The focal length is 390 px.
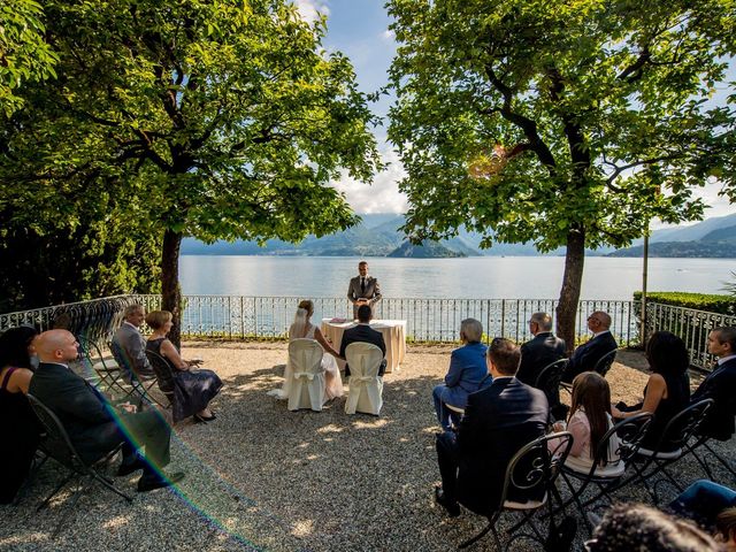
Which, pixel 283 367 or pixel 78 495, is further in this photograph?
pixel 283 367

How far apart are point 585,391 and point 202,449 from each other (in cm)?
437

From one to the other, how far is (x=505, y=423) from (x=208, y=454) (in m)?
3.67

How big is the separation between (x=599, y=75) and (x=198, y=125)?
718 centimetres

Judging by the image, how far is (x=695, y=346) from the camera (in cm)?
888

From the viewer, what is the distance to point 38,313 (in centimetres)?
868

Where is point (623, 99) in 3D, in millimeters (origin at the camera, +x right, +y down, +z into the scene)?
(4511, -3112, 6875)

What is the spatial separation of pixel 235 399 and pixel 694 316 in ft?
31.1

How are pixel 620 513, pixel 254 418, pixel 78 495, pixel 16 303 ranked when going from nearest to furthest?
pixel 620 513 → pixel 78 495 → pixel 254 418 → pixel 16 303

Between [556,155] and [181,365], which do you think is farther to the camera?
[556,155]

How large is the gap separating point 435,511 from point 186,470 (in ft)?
9.01

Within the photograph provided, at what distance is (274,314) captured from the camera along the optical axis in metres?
12.8

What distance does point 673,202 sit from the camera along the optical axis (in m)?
6.83

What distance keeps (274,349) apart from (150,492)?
6523 millimetres

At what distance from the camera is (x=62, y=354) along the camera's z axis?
11.4 feet

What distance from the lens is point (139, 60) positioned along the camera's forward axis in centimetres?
668

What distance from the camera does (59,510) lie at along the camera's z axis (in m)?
3.65

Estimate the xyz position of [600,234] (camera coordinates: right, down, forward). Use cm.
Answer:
(510, -92, 854)

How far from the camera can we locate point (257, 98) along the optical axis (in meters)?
6.73

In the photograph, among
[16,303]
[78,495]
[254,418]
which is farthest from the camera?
[16,303]

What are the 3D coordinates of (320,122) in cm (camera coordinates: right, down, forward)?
(-94, -303, 769)

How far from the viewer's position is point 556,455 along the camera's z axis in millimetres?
3459

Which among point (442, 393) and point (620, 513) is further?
point (442, 393)
